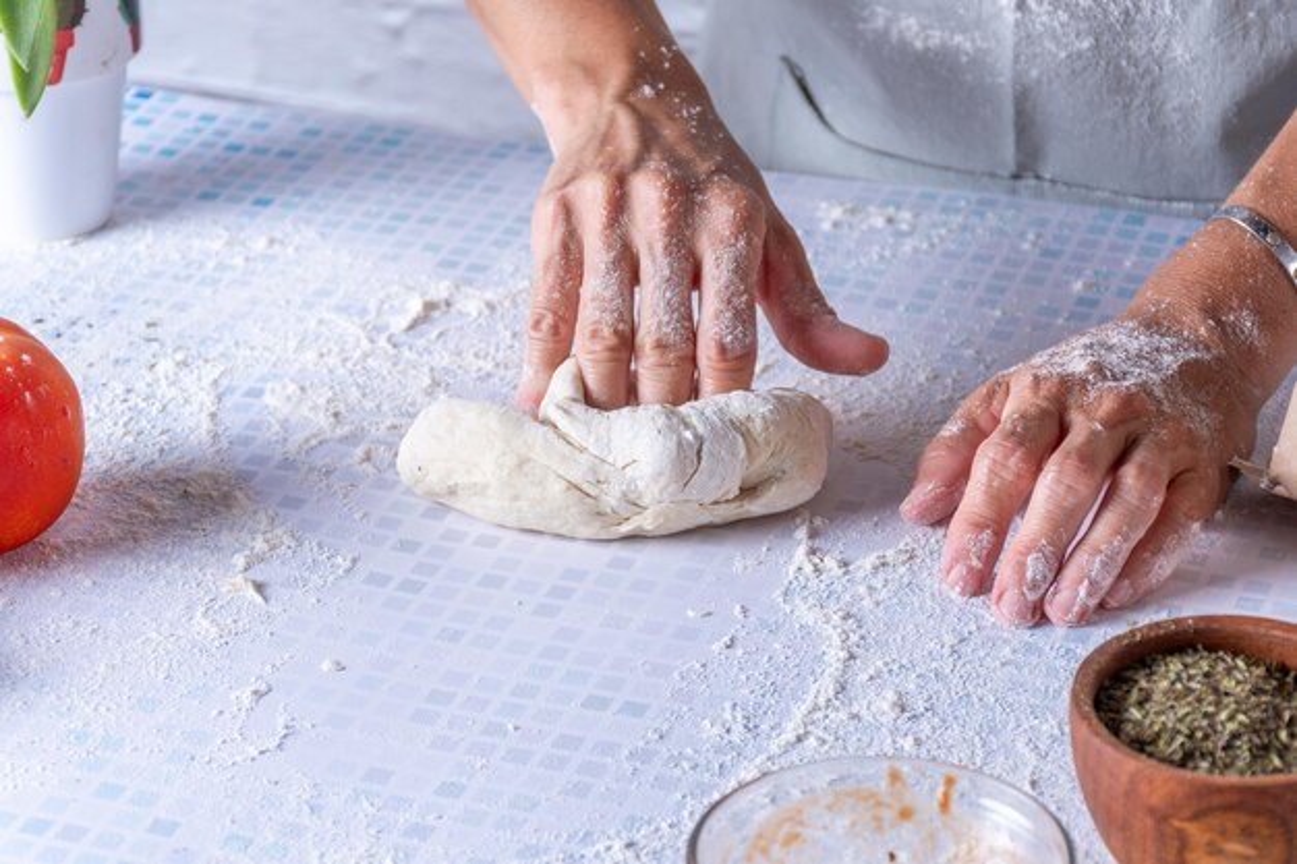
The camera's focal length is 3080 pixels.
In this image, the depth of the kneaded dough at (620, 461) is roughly 118.5 centimeters.
